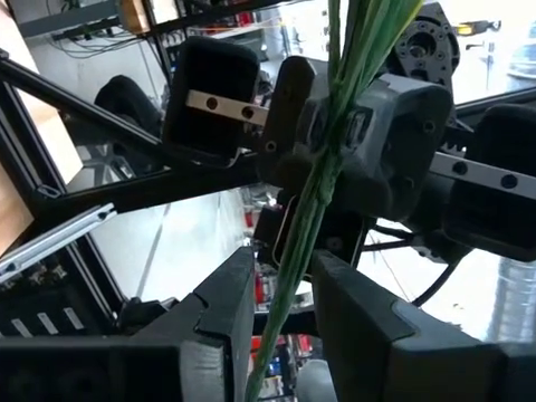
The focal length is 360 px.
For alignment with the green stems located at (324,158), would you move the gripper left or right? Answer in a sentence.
In the photo, the green stems located at (324,158) are found to the right of the gripper.
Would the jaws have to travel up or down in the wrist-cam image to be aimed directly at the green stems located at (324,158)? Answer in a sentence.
To line up on the green stems located at (324,158), the camera view shows the gripper should go up.
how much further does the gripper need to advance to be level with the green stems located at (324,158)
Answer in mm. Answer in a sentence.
The gripper's remaining advance to be level with the green stems located at (324,158) is 10 mm.
